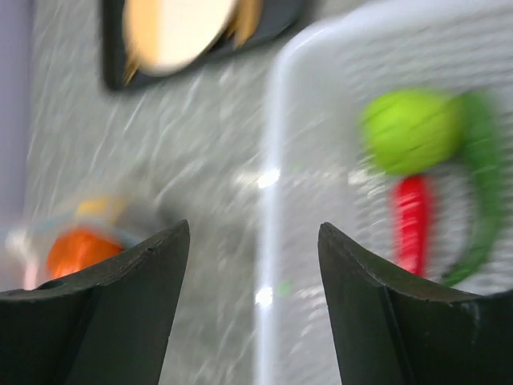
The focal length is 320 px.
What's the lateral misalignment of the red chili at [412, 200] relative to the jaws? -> right: 4.9 in
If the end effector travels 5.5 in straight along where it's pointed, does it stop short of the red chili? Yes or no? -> no
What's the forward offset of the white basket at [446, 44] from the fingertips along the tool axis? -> 4.9 in
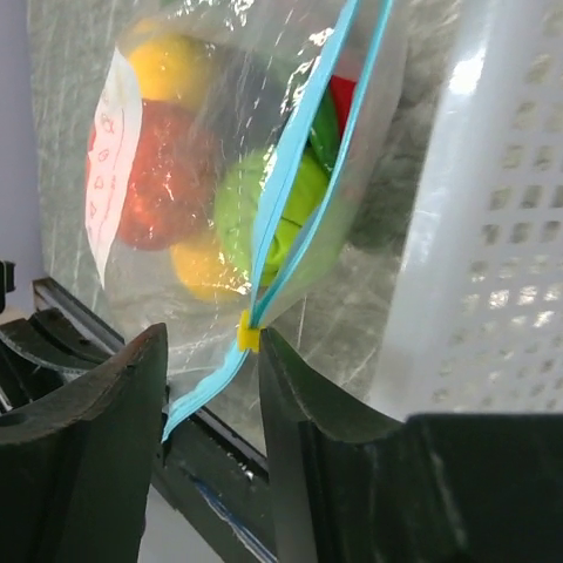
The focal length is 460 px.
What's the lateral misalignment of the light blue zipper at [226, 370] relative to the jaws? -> right: 0.2 in
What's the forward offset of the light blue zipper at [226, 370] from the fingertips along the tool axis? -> 0.6 in
